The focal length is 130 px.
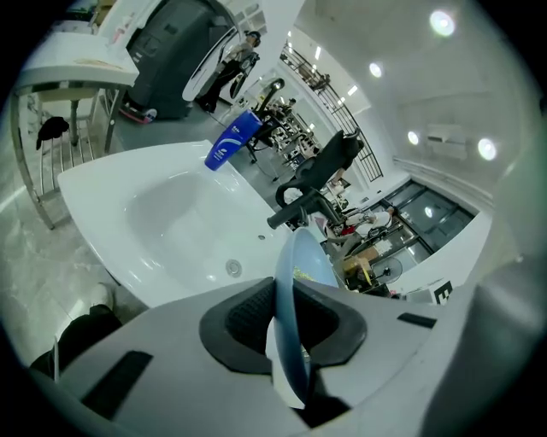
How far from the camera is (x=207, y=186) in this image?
1.014 ft

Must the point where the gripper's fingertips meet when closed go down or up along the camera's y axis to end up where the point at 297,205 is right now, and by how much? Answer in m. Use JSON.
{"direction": "up", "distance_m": 0.088}

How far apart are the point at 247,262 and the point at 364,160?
240.76 inches

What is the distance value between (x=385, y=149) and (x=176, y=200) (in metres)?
6.611

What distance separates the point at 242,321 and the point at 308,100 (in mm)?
5700

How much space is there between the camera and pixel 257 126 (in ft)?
0.865

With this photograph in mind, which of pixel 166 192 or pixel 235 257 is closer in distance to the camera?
pixel 166 192

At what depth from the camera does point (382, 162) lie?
433.4cm

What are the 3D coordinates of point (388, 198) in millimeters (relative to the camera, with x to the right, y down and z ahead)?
(4533, -758, 4249)

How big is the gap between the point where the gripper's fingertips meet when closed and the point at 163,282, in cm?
28.8

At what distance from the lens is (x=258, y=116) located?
1452 millimetres

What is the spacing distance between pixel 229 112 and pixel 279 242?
3.163m

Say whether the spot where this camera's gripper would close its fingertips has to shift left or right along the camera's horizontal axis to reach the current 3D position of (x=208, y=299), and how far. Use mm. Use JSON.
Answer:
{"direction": "left", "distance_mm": 51}

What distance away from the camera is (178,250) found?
0.857 ft

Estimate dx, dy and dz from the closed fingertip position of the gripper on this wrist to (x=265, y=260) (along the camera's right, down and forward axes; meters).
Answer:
(-0.045, 0.091, 0.301)

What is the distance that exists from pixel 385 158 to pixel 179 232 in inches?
263.65

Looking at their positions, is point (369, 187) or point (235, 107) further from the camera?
point (369, 187)

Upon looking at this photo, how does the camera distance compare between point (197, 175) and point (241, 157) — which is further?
point (241, 157)

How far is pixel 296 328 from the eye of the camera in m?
0.079

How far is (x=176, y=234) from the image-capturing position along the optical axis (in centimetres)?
26.7

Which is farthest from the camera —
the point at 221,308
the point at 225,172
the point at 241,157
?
the point at 241,157

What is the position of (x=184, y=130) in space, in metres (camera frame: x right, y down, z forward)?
(-0.955, -0.901, 1.012)

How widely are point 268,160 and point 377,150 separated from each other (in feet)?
16.032

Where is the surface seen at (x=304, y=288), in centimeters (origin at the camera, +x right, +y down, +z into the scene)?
(2.0, 5.2, 8.6)

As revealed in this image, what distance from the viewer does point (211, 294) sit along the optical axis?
0.073 m

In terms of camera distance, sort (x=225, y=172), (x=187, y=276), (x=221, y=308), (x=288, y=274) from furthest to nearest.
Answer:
1. (x=225, y=172)
2. (x=187, y=276)
3. (x=288, y=274)
4. (x=221, y=308)

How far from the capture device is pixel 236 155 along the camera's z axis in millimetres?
1621
